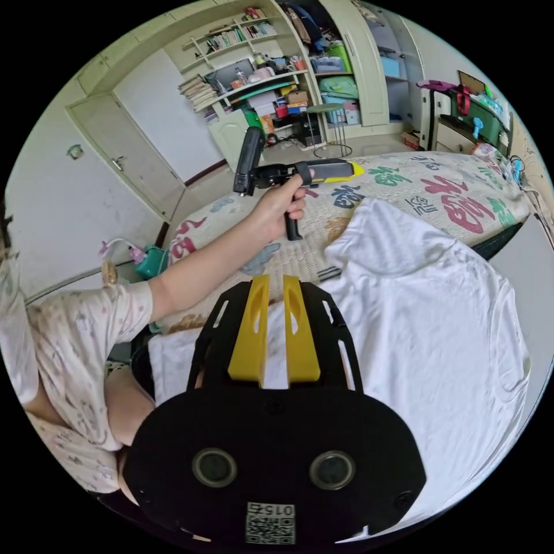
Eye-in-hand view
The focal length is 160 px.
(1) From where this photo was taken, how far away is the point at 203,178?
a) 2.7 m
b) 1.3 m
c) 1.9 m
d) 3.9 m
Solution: d) 3.9 m
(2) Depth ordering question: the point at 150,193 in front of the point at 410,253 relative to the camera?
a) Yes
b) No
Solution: b) No
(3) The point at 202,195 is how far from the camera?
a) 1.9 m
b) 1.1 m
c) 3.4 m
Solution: c) 3.4 m
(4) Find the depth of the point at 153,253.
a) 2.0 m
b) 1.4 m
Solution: a) 2.0 m
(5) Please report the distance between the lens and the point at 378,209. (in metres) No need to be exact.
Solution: 0.5 m
